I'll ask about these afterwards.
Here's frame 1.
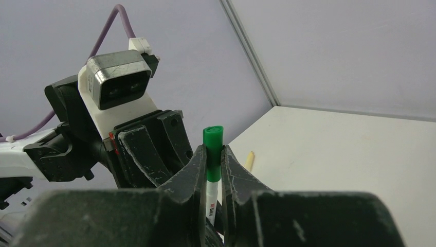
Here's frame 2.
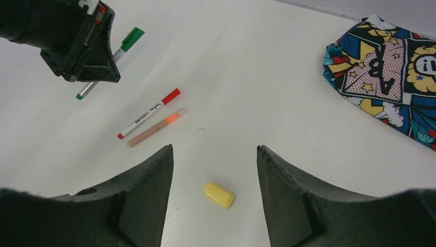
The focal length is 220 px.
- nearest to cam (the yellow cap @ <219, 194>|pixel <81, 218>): pixel <81, 218>
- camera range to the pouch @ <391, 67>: 39.7 cm
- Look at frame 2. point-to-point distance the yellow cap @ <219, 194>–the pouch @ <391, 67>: 38.0 cm
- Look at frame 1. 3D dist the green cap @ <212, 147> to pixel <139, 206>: 10.6 cm
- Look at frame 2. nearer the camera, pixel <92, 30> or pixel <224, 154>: pixel <92, 30>
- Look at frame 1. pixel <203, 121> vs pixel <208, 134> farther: pixel <203, 121>
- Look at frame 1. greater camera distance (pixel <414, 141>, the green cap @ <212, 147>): pixel <414, 141>
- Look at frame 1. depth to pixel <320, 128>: 67.4 cm
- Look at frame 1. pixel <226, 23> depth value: 86.1 cm
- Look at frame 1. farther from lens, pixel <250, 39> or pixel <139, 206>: pixel <250, 39>
